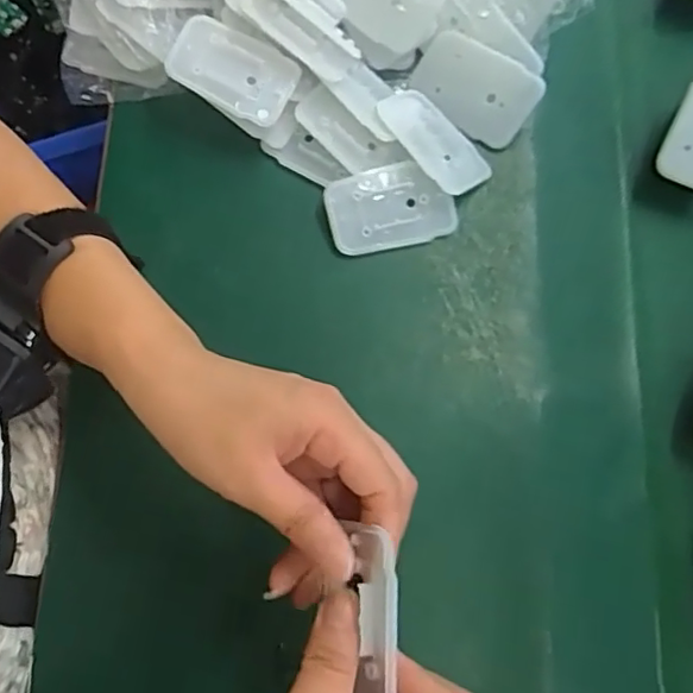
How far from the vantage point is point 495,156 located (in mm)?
414

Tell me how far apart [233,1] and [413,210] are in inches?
6.13

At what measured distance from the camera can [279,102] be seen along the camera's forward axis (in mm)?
381

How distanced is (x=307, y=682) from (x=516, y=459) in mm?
171

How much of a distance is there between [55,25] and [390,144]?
0.43 meters

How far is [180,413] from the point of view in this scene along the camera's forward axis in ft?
0.84

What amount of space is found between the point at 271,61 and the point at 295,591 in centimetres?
27.9

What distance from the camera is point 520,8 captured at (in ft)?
1.29

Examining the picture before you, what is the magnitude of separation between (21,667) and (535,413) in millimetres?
283

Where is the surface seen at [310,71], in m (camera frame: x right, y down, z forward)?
(-0.023, -0.157, 0.390)

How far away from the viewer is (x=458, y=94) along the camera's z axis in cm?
40.8

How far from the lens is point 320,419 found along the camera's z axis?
262 millimetres

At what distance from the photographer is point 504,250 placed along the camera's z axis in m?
0.40

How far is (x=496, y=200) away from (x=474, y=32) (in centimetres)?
9.5

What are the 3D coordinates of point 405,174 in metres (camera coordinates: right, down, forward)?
(0.030, -0.096, 0.391)

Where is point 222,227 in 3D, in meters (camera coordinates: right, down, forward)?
(-0.074, -0.070, 0.396)

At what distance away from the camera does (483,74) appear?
0.40 metres

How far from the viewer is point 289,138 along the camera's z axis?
39.5cm
